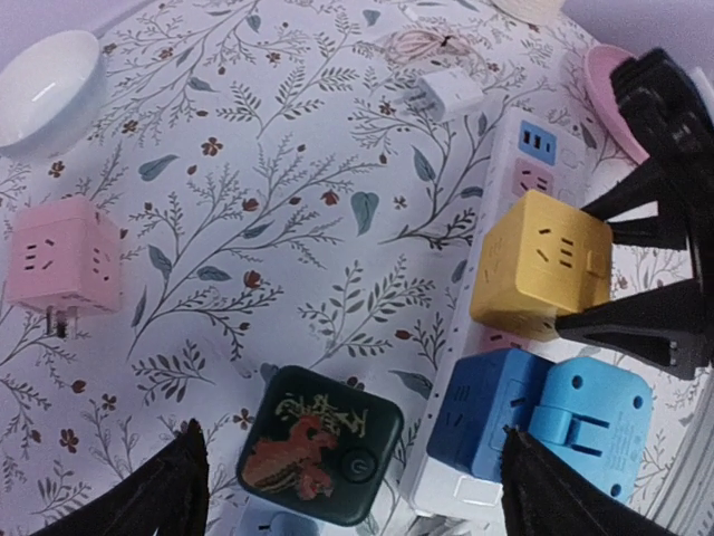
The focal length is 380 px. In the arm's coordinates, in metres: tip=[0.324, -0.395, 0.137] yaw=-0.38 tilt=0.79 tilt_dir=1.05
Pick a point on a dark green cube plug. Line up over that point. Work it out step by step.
Dark green cube plug: pixel (319, 461)
Spot straight below the gripper: (339, 436)
Gap right in the picture ≈ -0.008 m
Gap up in the picture ≈ -0.010 m
Picture right, in the arm's axes = (cos(yaw), sin(yaw)) = (cos(-0.38), sin(-0.38)) = (0.929, -0.371)
Picture up, in the arm's axes = (-sin(yaw), cos(yaw)) = (0.371, 0.929)
Move = gap right * picture right + gap up * picture up = -0.008 * (0.929, -0.371) + (-0.010) * (0.371, 0.929) = (-0.011, -0.006) m
Goal = tip + move = (0.324, -0.395) + (-0.011, -0.006) = (0.313, -0.401) m
Distance to move = sqrt((-0.011)^2 + (-0.006)^2) = 0.013 m
Lined up before the move (within 0.02 m)? 0.013 < 0.02, so yes
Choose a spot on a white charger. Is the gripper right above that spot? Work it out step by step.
White charger: pixel (446, 95)
Spot straight below the gripper: (339, 436)
Gap right in the picture ≈ 0.088 m
Gap up in the picture ≈ 0.232 m
Picture right, in the arm's axes = (cos(yaw), sin(yaw)) = (cos(-0.38), sin(-0.38)) = (0.929, -0.371)
Picture up, in the arm's axes = (-sin(yaw), cos(yaw)) = (0.371, 0.929)
Move = gap right * picture right + gap up * picture up = 0.088 * (0.929, -0.371) + 0.232 * (0.371, 0.929) = (0.168, 0.183) m
Goal = tip + move = (0.324, -0.395) + (0.168, 0.183) = (0.492, -0.212) m
Distance to move = sqrt(0.168^2 + 0.183^2) = 0.248 m
Lined up (within 0.02 m)? 0.248 >= 0.02, so no
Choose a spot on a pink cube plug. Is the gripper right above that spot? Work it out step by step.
Pink cube plug: pixel (61, 259)
Spot straight below the gripper: (339, 436)
Gap right in the picture ≈ -0.152 m
Gap up in the picture ≈ 0.076 m
Picture right, in the arm's axes = (cos(yaw), sin(yaw)) = (cos(-0.38), sin(-0.38)) = (0.929, -0.371)
Picture up, in the arm's axes = (-sin(yaw), cos(yaw)) = (0.371, 0.929)
Move = gap right * picture right + gap up * picture up = -0.152 * (0.929, -0.371) + 0.076 * (0.371, 0.929) = (-0.113, 0.127) m
Goal = tip + move = (0.324, -0.395) + (-0.113, 0.127) = (0.211, -0.268) m
Distance to move = sqrt((-0.113)^2 + 0.127^2) = 0.170 m
Lined up (within 0.02 m)? 0.170 >= 0.02, so no
